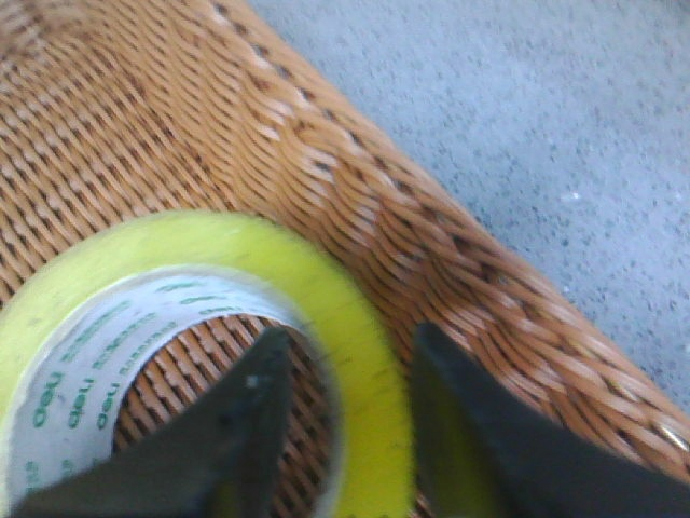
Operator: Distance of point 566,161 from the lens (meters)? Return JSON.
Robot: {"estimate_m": 0.216}
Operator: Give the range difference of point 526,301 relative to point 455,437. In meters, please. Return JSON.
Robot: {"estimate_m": 0.035}
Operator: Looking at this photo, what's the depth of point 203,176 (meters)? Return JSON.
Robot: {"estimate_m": 0.208}
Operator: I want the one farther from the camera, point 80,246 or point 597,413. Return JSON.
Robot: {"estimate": "point 80,246"}
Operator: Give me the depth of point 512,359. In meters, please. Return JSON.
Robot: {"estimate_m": 0.135}
